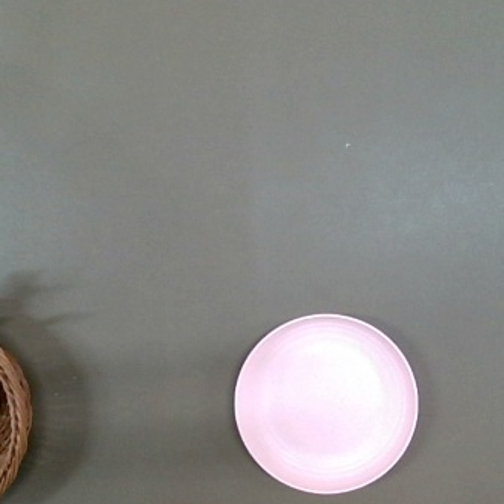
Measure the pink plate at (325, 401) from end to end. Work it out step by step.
Physical size ≈ 19.5 cm
Endpoints: (236, 403), (416, 403)
Size in pixels = 416 − 236 = 180 px
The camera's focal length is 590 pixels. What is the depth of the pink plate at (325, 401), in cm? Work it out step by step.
Depth = focal length × physical size / size in pixels = 590 × 19.5 / 180 = 63.9 cm
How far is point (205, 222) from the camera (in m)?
0.636
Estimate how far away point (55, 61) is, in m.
0.623
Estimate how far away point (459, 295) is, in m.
0.636
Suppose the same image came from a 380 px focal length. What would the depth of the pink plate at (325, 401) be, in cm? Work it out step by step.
Depth = focal length × physical size / size in pixels = 380 × 19.5 / 180 = 41.2 cm
